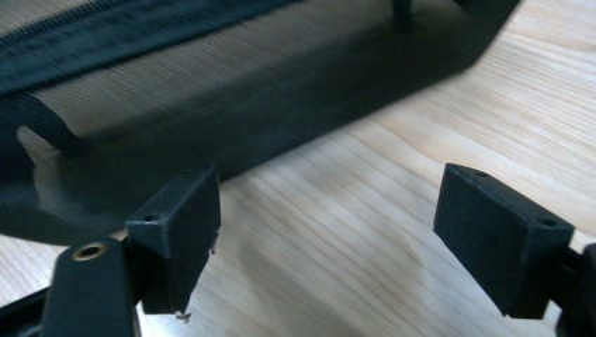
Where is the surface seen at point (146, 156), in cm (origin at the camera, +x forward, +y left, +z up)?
(9.7, 4.8, 0.4)

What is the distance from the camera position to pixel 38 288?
10.9 centimetres

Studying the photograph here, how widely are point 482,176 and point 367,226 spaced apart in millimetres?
47

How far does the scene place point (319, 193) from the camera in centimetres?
12.5

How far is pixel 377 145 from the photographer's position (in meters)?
0.136

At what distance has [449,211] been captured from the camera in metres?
0.087

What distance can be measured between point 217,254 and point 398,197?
0.244ft

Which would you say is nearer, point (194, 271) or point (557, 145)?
point (194, 271)

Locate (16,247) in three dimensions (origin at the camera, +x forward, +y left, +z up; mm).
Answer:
(117, 108, -31)

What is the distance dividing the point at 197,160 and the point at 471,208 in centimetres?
8.2

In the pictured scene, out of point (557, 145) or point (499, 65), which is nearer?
point (557, 145)

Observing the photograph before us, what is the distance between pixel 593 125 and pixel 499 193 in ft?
0.367

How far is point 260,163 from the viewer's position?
5.18 inches

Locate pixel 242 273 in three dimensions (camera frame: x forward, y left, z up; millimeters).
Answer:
(110, 20, -38)

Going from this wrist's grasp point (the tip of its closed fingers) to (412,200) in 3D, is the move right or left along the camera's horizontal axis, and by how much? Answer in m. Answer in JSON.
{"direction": "right", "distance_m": 0.037}

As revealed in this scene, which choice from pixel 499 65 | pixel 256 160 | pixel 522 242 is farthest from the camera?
pixel 499 65

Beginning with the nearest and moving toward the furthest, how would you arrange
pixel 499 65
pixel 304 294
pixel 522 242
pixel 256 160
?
pixel 522 242 → pixel 304 294 → pixel 256 160 → pixel 499 65

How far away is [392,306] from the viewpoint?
0.103 m

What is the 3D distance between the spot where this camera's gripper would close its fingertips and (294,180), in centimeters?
1.9

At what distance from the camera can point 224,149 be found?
111 millimetres

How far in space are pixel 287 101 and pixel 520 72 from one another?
125mm

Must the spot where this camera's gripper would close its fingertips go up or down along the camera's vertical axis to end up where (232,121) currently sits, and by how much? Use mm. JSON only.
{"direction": "up", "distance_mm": 24}

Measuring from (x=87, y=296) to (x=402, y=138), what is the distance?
12.5 cm

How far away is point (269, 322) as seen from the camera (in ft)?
0.336

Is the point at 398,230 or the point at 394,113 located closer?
the point at 398,230

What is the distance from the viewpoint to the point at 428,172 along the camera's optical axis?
12.9 cm

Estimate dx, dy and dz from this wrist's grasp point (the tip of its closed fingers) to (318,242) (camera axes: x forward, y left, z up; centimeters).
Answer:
(0.3, 0.1, -2.1)
